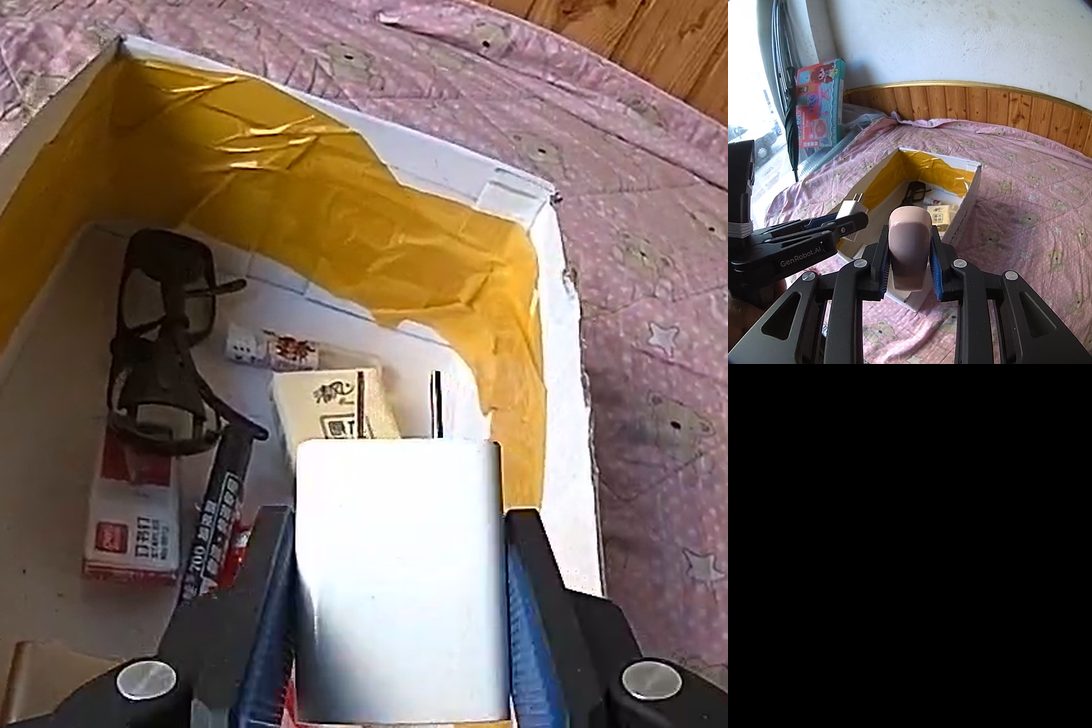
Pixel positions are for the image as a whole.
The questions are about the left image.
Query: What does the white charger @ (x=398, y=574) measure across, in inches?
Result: Roughly 1.1 in.
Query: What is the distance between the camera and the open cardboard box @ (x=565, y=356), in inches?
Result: Roughly 11.6 in.
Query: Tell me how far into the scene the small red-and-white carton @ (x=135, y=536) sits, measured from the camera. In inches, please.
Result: Roughly 11.4 in.
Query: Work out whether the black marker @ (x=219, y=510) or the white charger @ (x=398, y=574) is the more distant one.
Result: The black marker.
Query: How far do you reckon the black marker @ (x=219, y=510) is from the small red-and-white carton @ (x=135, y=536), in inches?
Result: Roughly 1.4 in.
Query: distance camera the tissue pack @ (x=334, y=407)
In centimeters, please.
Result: Roughly 35.5 cm.
